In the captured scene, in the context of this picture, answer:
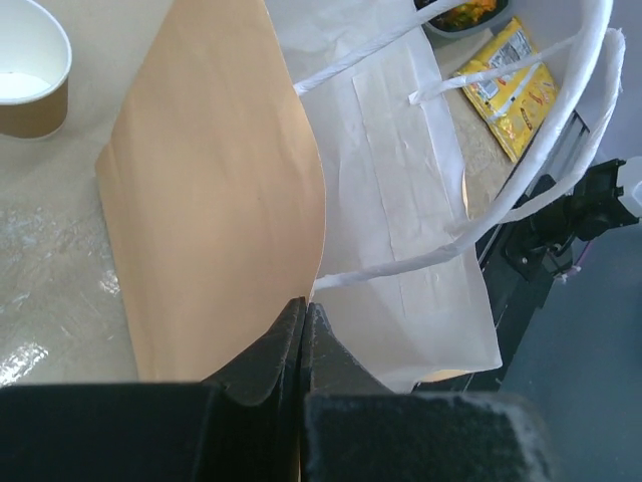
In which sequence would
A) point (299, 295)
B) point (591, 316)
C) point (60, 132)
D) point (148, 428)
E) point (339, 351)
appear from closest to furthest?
point (148, 428), point (339, 351), point (299, 295), point (60, 132), point (591, 316)

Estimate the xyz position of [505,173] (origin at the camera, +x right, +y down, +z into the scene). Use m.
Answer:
(0.290, -0.116, 0.636)

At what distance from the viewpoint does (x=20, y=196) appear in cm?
33.0

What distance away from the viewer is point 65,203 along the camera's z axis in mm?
344

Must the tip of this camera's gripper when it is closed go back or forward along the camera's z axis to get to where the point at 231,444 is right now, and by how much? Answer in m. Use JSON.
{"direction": "back", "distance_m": 0.105}

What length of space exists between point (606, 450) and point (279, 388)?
2.475ft

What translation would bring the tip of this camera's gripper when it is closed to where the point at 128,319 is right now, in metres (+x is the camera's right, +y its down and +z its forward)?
(-0.163, 0.041, 0.186)

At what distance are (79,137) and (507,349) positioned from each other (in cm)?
57.6

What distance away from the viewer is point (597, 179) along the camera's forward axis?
1.713 ft

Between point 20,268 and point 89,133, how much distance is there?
0.135 meters

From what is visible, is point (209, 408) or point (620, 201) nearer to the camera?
point (209, 408)

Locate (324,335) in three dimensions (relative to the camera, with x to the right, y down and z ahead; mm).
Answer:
(-1, 24, 105)

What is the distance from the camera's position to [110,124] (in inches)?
14.71

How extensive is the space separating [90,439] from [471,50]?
29.85 inches

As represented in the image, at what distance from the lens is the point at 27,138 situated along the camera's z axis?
1.100 feet

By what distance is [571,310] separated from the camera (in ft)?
2.090

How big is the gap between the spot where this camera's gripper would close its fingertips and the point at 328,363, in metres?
0.062

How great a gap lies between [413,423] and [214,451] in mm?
19

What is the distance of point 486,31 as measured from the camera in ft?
2.250

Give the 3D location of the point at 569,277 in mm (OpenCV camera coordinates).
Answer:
(406, 56, 651)

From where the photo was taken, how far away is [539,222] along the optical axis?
1.971ft

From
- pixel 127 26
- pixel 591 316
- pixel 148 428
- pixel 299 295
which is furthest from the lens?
pixel 591 316

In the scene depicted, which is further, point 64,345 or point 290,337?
point 64,345

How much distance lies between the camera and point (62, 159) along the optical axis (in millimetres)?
349

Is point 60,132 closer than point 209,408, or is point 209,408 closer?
point 209,408

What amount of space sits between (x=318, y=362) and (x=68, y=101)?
0.396 m

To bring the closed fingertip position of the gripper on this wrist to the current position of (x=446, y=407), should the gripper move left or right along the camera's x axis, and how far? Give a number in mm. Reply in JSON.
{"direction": "right", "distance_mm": 18}
